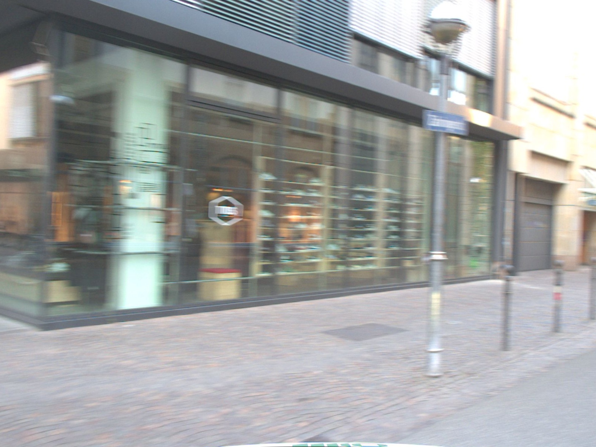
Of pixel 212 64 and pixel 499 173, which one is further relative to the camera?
pixel 499 173

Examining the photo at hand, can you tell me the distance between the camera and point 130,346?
22.2 ft

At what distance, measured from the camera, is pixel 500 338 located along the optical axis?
8.22 meters

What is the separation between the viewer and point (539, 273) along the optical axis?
62.2 feet

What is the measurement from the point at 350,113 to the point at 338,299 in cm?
385

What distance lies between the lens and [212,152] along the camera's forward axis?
22392mm

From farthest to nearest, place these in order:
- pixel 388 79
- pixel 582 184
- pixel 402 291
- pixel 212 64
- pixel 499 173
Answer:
pixel 582 184
pixel 499 173
pixel 402 291
pixel 388 79
pixel 212 64

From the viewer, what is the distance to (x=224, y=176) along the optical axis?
18.8 meters

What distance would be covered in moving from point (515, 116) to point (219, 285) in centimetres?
1182

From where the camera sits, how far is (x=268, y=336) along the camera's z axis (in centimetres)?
769

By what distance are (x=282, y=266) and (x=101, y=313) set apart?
11.3 ft

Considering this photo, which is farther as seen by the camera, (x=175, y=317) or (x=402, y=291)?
(x=402, y=291)

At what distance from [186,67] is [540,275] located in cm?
1342

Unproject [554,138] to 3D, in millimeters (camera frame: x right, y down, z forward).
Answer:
(8814, -2795, 20508)

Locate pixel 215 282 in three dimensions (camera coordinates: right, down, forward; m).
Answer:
(-1.38, 0.95, 10.05)

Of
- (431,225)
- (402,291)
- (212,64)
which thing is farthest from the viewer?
(431,225)

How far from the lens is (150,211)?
9096 mm

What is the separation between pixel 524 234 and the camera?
801 inches

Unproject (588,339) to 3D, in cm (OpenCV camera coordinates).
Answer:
(416, 158, 857)

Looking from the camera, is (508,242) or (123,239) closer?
(123,239)

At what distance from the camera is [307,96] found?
38.0ft

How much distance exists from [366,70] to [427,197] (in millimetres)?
4399

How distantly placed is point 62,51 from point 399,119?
8220mm
